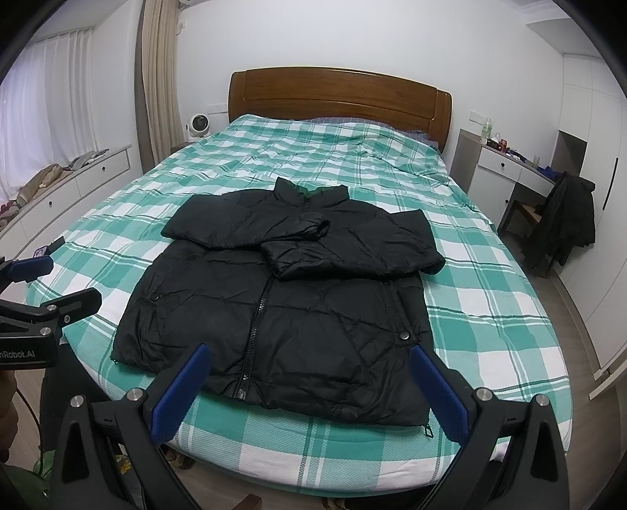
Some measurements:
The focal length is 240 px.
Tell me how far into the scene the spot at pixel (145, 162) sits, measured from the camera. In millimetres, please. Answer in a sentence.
The camera sees the spot at pixel (145, 162) at a depth of 1802 mm.
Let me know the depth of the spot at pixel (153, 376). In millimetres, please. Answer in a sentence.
As far as I can tell, the spot at pixel (153, 376) is 273 mm from the camera.
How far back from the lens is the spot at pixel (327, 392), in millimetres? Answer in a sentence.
The distance from the camera to the spot at pixel (327, 392) is 243 mm.
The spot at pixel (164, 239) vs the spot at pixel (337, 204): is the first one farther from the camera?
Nope.
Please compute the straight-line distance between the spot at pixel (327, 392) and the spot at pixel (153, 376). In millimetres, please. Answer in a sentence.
Between the spot at pixel (327, 392) and the spot at pixel (153, 376), the distance is 249 mm.
